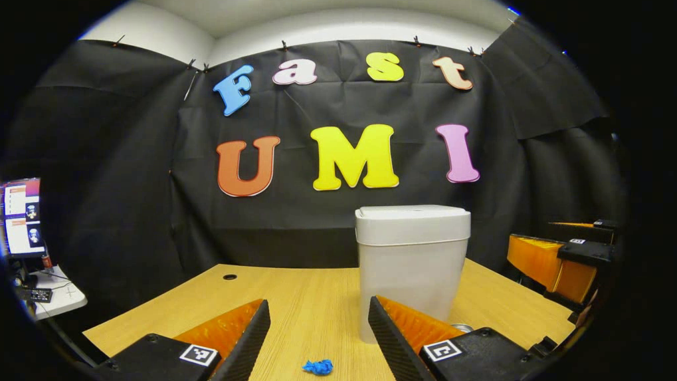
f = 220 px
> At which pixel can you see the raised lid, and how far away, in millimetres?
I don't see any raised lid in this image.
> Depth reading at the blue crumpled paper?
215 millimeters.
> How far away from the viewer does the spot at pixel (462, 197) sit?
783 millimeters.
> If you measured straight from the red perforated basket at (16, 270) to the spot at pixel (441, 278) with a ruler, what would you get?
I can't see the red perforated basket here.
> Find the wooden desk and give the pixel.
(303, 301)
